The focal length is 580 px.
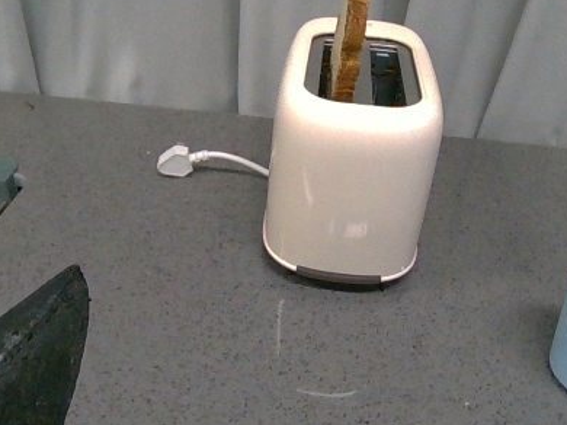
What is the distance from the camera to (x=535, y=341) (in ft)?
1.538

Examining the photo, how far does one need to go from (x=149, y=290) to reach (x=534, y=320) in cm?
32.1

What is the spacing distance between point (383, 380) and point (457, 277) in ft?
0.465

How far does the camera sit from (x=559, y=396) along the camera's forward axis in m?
0.428

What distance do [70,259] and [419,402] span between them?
0.315 m

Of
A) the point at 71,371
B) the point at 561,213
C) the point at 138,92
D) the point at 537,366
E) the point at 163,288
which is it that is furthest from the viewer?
the point at 138,92

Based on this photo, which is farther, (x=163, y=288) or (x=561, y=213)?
(x=561, y=213)

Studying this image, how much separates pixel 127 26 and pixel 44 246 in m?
0.322

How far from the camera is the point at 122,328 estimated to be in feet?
1.491

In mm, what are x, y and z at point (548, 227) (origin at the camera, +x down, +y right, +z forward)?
(15, 269, 594)

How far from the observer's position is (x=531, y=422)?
0.409 meters

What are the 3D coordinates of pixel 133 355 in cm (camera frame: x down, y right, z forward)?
(10.6, -11.2, 43.4)

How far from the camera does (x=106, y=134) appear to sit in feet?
2.291

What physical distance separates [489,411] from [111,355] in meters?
0.274

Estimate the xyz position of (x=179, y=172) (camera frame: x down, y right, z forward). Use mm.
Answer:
(-43, -112, 625)

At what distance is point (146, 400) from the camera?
1.327 feet

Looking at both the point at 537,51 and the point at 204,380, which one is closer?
the point at 204,380

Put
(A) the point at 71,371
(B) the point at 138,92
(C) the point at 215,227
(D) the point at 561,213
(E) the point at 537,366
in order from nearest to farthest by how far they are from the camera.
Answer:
(A) the point at 71,371 → (E) the point at 537,366 → (C) the point at 215,227 → (D) the point at 561,213 → (B) the point at 138,92

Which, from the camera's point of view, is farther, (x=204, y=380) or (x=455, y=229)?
(x=455, y=229)

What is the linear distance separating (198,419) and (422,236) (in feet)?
0.934

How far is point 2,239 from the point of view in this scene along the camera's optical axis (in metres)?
0.534

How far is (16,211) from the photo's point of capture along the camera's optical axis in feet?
1.869

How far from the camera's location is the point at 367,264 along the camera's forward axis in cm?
47.7
